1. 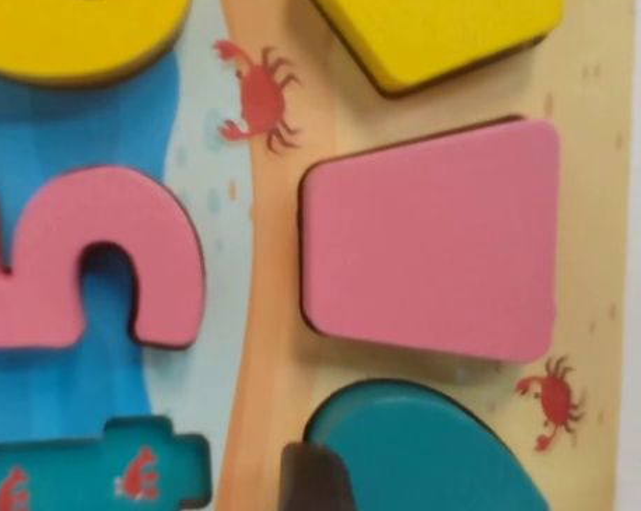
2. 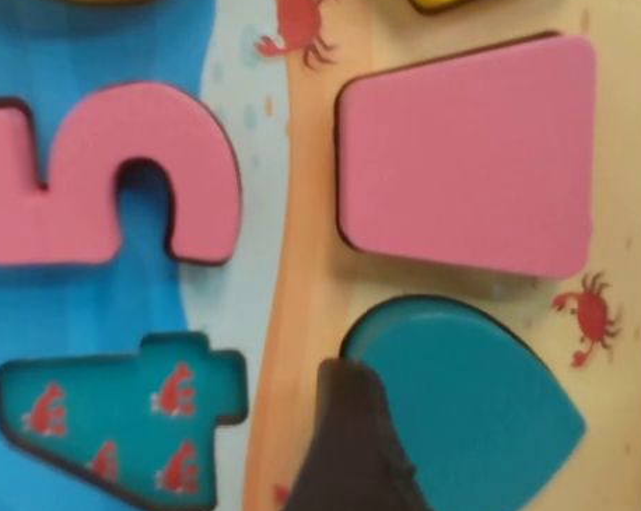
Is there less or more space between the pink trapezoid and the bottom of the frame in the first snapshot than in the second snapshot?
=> Less
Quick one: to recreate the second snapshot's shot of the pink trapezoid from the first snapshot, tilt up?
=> No
